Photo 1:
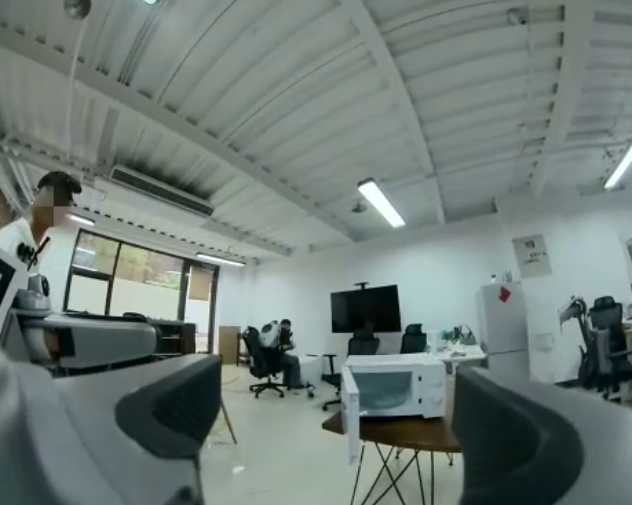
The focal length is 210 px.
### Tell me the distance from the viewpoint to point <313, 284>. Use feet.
Maybe 15.2 feet.

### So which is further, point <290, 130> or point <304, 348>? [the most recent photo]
Point <304, 348>.

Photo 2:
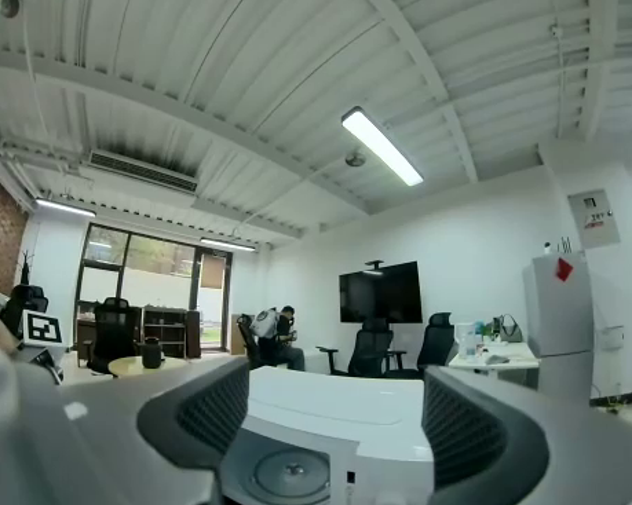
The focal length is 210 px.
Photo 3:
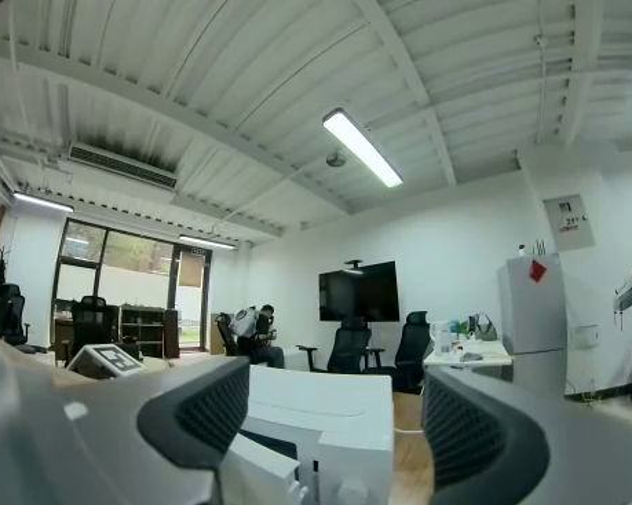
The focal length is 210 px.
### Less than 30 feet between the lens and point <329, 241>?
yes

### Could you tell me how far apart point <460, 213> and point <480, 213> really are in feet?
Around 0.9 feet.

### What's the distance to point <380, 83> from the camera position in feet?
Somewhere near 5.0 feet.

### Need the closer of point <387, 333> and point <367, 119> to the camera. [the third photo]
point <367, 119>

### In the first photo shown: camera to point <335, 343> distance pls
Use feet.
12.8 feet or so.

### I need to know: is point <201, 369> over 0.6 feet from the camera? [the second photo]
no

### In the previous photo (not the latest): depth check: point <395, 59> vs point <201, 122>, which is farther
Point <201, 122> lies farther out.

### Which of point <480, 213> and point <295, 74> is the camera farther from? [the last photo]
Point <480, 213>.

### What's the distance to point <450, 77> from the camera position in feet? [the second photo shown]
Close to 4.3 feet.

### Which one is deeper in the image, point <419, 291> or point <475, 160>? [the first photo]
It would be point <419, 291>.

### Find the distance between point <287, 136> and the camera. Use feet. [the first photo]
Depth: 6.6 feet.

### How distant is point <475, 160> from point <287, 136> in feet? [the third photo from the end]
Estimated: 7.3 feet.

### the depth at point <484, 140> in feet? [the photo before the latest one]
Estimated at 6.3 feet.

